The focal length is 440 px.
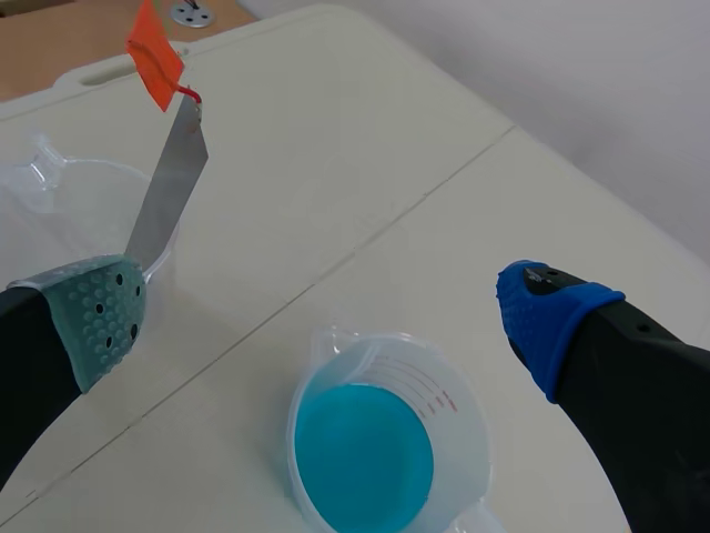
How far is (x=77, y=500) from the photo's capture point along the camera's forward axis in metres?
0.221

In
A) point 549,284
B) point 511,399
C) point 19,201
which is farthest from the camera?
point 511,399

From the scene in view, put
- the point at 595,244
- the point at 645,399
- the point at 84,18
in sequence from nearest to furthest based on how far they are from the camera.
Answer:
the point at 645,399
the point at 595,244
the point at 84,18

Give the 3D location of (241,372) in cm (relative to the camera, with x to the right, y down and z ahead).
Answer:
(-7.5, 6.7, 26.9)

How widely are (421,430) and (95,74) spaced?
39.3 centimetres

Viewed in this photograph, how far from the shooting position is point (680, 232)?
20.84 inches

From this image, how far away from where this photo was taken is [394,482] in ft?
0.781

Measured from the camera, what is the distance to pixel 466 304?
329 millimetres

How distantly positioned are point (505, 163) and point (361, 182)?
0.151 meters

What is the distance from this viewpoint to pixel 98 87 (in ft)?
1.167

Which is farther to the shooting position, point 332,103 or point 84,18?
point 84,18

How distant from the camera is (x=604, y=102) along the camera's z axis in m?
0.510

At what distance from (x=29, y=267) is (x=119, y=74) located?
20.0cm

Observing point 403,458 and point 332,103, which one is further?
point 332,103

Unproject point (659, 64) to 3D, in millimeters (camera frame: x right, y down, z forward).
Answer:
(316, -211, 455)

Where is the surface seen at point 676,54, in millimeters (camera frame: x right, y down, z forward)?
(324, -216, 442)

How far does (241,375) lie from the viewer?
0.268 metres

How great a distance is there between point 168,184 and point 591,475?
0.308 m

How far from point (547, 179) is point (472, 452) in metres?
0.305

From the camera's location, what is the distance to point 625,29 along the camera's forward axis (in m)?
0.457

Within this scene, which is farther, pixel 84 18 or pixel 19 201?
pixel 84 18

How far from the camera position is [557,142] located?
0.573 metres

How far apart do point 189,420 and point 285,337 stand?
0.246 ft
